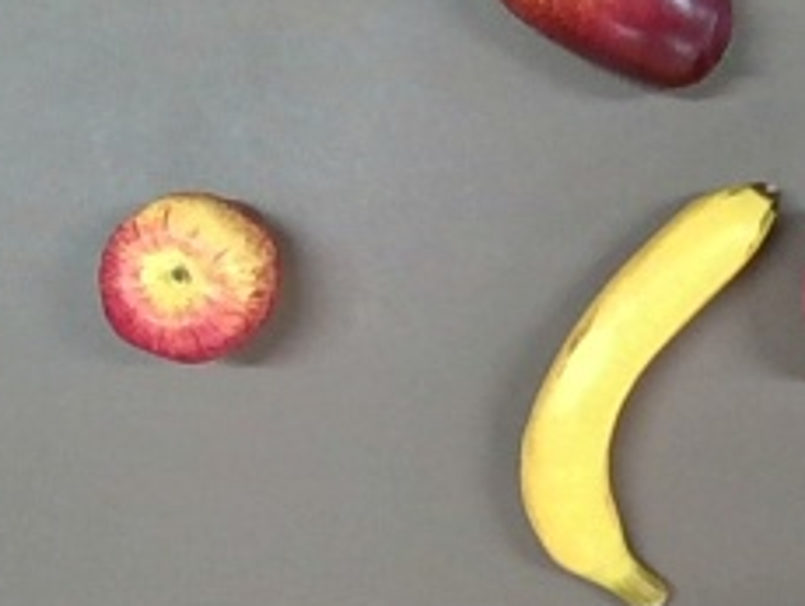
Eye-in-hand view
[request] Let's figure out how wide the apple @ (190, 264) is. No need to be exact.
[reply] About 7 centimetres.
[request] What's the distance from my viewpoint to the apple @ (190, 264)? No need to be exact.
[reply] About 56 centimetres.
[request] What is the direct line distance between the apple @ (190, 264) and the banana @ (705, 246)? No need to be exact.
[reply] About 21 centimetres.
